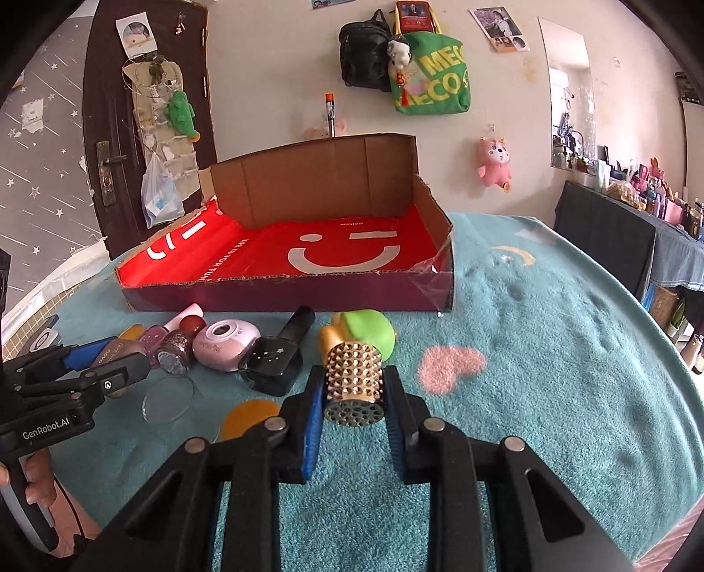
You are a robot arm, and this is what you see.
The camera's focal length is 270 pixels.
Query: camera to the studded gold cylinder located at (355, 382) distance pls
Result: approximately 0.103 m
Query: How much length does the studded gold cylinder located at (355, 382) have?
Result: approximately 0.037 m
Query: gripper aperture needed for the studded gold cylinder located at (355, 382)?
Result: approximately 0.022 m
Query: Which lies at a shorter distance from the camera: the pink heart located at (443, 364) or the green toy located at (179, 112)?
Result: the pink heart
Query: How far apart, point to point, are the pink heart located at (443, 364) and the studded gold cylinder located at (355, 382)?
Result: approximately 0.086 m
